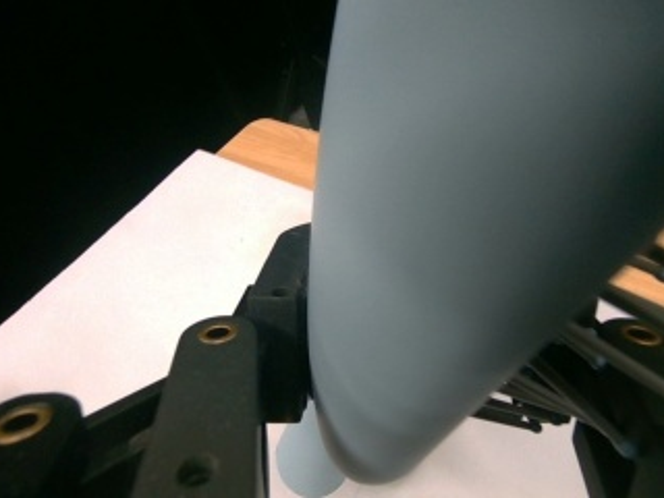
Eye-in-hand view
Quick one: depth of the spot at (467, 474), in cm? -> 27.1 cm
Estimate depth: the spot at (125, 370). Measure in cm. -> 39.6 cm
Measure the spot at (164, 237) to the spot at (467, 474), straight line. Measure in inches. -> 14.7 in
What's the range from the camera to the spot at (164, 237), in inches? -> 19.4 in
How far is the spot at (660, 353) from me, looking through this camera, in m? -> 0.064 m
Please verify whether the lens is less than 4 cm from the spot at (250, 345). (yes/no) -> no
